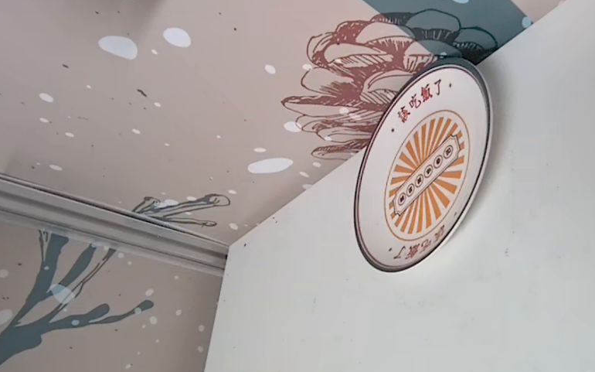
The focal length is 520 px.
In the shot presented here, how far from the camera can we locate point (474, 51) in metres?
0.438

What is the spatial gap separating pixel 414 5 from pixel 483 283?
220 millimetres

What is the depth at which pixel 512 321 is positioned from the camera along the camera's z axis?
0.305 metres

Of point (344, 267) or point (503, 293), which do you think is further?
point (344, 267)

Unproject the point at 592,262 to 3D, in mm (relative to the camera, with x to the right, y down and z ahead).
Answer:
(167, 41, 265)

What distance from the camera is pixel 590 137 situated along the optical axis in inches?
11.43

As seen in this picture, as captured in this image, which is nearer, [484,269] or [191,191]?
[484,269]

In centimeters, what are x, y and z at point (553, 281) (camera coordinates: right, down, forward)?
(15.4, 5.5, 28.5)

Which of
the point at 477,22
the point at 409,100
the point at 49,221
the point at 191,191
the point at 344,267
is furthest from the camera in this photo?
the point at 49,221

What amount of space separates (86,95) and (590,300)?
537mm

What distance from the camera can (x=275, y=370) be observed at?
0.582m

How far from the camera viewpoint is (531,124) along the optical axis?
1.126ft

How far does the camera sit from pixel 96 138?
0.694 meters

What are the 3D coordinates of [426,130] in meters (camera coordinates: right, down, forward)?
(0.117, -0.047, 0.453)

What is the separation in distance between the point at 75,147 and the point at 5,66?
0.128 metres

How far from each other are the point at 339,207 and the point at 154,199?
0.326 m

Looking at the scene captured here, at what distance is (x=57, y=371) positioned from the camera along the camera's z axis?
0.777 metres

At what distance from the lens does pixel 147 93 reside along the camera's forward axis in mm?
598

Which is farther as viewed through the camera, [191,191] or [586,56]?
[191,191]

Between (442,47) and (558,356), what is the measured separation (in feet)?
0.895

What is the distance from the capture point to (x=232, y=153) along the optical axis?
2.184ft

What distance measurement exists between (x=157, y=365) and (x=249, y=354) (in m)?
0.226

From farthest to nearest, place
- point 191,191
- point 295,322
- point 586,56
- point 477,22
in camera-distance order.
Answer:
point 191,191, point 295,322, point 477,22, point 586,56
